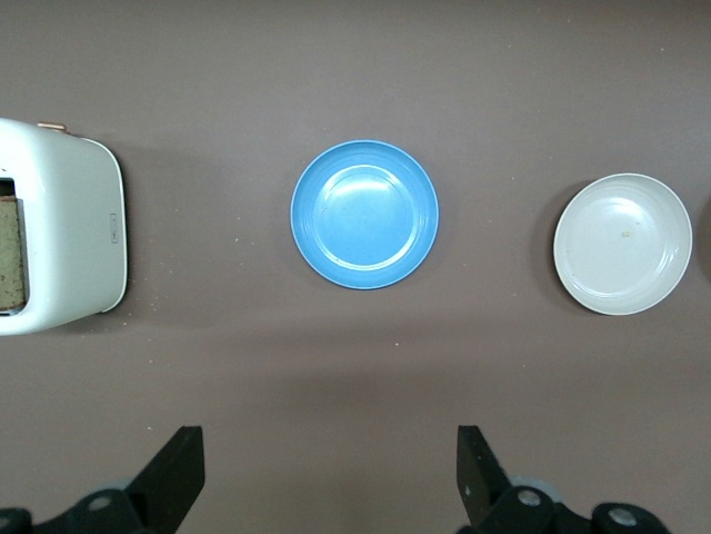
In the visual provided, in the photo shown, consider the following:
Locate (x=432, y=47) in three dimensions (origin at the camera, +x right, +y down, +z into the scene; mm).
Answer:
(100, -305, 582)

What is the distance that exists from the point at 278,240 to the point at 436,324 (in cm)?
25.5

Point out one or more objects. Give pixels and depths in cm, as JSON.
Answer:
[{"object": "blue plate", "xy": [366, 215], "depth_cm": 59.6}]

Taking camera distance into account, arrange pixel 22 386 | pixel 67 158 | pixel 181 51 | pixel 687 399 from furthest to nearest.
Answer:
pixel 687 399, pixel 22 386, pixel 181 51, pixel 67 158

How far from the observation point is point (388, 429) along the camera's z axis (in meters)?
0.640

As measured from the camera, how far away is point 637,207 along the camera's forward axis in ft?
2.008

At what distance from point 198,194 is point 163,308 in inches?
6.64

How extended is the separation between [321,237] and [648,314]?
19.54 inches

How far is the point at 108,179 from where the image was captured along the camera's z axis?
0.542m

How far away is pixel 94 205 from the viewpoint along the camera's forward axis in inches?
20.04

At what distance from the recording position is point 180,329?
0.611 metres

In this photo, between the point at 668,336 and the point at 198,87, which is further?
the point at 668,336

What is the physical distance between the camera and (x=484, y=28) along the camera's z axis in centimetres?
58.2

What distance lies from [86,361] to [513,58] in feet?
2.412

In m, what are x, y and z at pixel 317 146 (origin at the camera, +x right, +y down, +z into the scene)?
(-0.058, -0.172, 0.590)

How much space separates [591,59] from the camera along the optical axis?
59.2 centimetres

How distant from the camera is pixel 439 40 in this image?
58.2 centimetres

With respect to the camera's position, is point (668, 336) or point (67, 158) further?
point (668, 336)
